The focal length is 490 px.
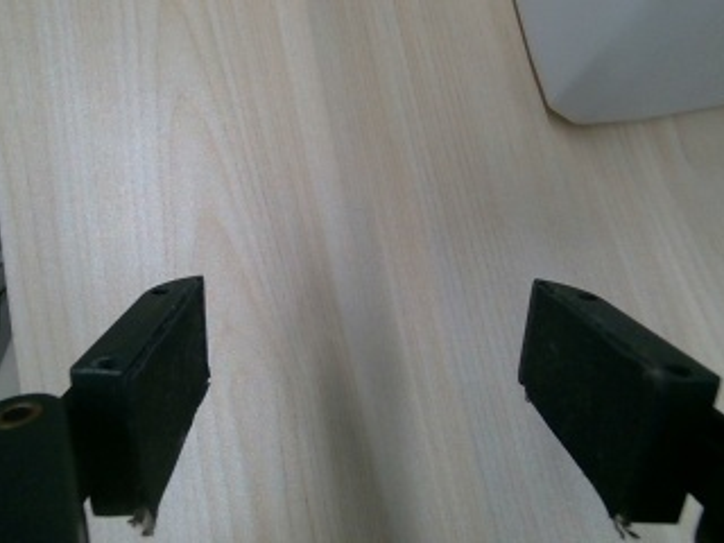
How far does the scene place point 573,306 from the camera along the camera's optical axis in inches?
3.48

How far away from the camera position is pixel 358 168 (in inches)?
6.50

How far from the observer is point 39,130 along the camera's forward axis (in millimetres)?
158

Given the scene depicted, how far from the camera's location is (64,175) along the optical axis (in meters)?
0.156

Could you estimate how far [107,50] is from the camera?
163 millimetres

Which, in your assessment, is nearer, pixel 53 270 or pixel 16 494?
pixel 16 494

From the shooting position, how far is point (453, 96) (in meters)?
0.171

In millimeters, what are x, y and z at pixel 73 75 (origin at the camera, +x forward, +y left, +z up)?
(161, 100, 68)

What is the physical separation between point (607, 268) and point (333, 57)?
11.5 cm

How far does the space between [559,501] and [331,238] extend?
108mm

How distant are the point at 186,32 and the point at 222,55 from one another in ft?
0.051

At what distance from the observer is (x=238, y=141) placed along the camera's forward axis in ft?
0.535

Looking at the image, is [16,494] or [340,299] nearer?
[16,494]

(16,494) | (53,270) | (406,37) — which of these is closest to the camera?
(16,494)

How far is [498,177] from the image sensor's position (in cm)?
16.8

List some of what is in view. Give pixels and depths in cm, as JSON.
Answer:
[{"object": "box", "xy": [652, 57], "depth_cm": 12.9}]

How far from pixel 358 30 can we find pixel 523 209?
84 millimetres

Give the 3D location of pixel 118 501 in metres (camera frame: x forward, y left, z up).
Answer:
(0.067, 0.035, -0.033)
